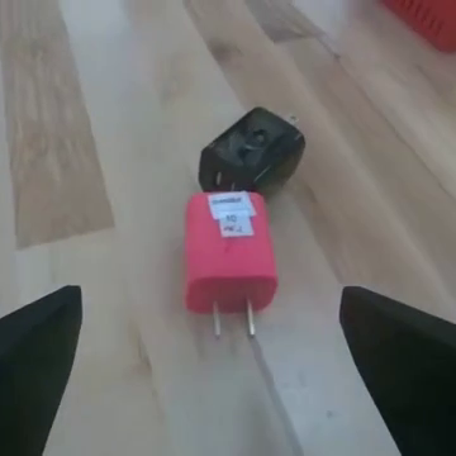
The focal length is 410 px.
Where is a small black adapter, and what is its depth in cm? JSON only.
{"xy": [252, 150], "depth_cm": 17.9}
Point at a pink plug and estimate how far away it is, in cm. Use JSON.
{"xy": [229, 251], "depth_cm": 14.9}
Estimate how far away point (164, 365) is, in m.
0.160
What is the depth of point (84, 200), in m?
0.204
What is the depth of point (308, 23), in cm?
28.8
